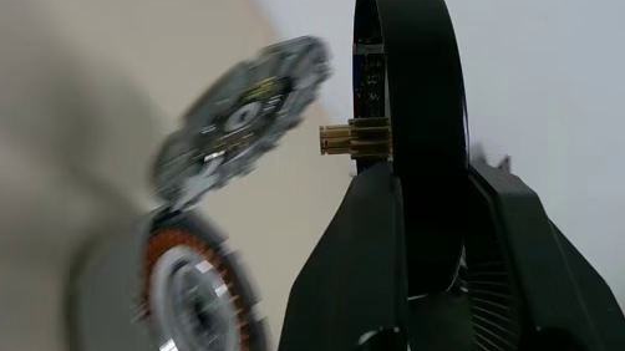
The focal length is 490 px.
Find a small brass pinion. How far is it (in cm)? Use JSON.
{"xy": [354, 138], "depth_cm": 11.9}
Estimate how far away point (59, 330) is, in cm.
15.5
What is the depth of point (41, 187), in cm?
17.5
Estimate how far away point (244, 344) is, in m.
0.21
